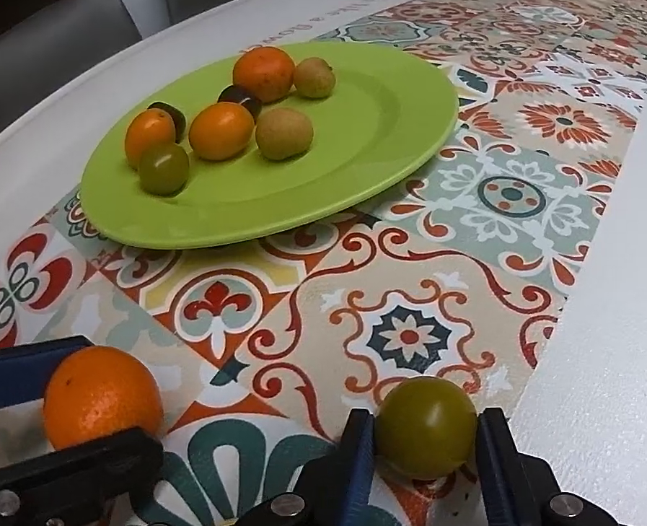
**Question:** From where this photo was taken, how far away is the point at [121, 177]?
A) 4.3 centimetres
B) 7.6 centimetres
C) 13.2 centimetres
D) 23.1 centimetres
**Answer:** D

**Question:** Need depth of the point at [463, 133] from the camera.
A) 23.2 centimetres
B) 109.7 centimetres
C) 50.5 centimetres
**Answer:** A

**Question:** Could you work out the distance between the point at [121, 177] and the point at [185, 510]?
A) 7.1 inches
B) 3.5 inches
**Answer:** A

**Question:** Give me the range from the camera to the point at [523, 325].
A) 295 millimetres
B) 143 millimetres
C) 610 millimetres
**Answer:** B

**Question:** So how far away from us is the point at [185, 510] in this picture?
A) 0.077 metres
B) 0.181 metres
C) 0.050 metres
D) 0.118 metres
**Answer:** D

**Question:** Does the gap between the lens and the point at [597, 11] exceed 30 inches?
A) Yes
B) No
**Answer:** B

